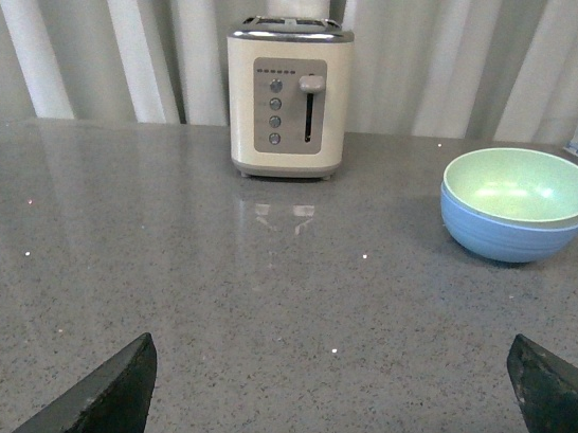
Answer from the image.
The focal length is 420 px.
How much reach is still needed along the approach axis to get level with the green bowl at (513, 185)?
Around 36.2 centimeters forward.
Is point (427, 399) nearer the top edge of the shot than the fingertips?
No.
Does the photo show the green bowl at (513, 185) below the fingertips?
No.
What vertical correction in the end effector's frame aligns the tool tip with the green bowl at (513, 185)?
It's 9.0 centimeters down.
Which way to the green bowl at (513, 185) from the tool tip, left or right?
The answer is right.
